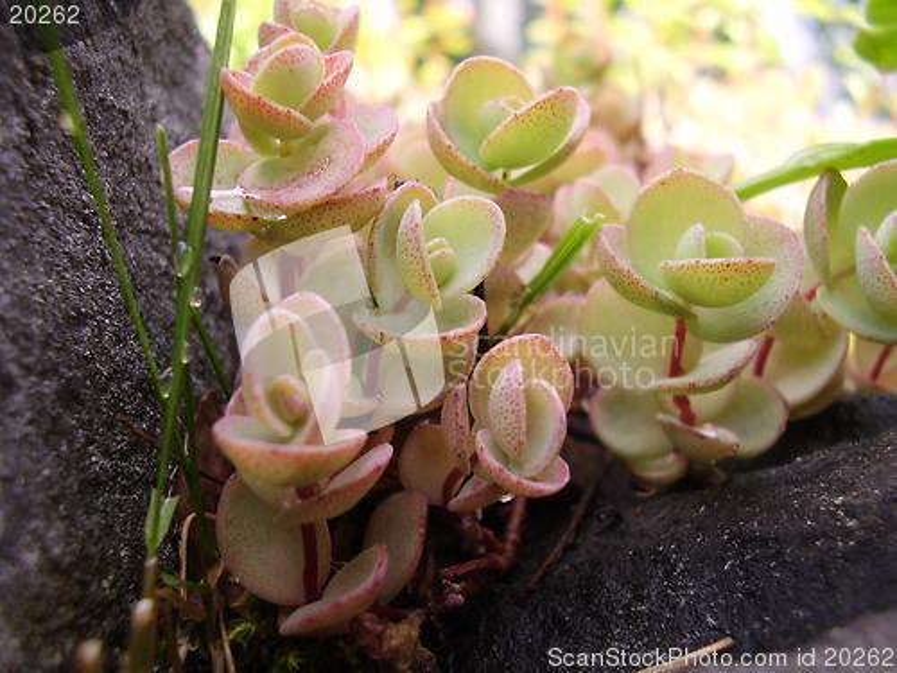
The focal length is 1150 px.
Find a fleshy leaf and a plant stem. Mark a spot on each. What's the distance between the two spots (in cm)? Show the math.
Fleshy leaf: pixel (282, 454), depth ≈ 9.7 cm
Plant stem: pixel (97, 189), depth ≈ 10.8 cm
Offset across the image ≈ 3.0 cm
Depth offset = 10.8 − 9.7 = 1.1 cm
Total distance = √(offset across the image² + depth offset²) = √(3.0² + 1.1²) = 3.2 cm
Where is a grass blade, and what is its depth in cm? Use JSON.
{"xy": [553, 268], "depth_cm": 12.7}
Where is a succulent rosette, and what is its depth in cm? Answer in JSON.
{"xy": [291, 146], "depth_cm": 12.0}
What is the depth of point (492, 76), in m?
0.133
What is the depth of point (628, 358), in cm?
13.2
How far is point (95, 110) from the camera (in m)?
0.123
